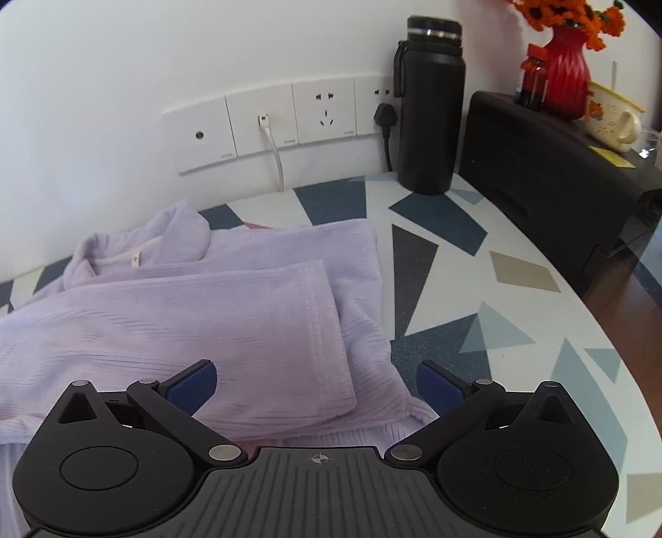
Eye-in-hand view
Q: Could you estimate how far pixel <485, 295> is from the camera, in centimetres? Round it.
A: 28 cm
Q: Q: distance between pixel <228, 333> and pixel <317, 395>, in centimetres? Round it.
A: 9 cm
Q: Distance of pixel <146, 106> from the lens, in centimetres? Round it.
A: 31 cm
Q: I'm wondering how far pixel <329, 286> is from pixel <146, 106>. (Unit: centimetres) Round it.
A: 34 cm
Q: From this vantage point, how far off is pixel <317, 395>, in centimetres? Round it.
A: 19 cm
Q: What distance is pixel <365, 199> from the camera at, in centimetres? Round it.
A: 41 cm
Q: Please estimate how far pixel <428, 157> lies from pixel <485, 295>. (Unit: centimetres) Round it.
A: 21 cm
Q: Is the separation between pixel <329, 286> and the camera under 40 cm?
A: yes
